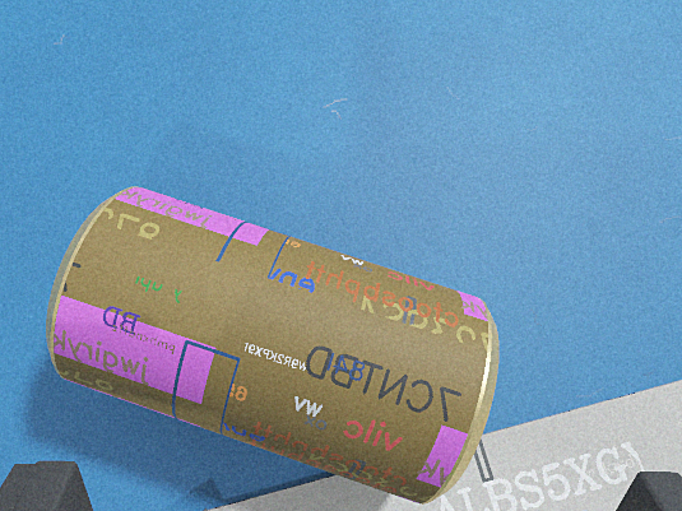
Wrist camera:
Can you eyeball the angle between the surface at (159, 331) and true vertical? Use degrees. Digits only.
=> 70
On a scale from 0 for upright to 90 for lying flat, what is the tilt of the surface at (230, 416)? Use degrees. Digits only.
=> 37
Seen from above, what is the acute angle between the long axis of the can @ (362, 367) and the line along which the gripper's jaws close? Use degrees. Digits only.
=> 18
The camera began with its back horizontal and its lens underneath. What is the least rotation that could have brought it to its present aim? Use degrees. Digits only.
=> 17
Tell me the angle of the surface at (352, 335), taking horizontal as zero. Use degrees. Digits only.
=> 6
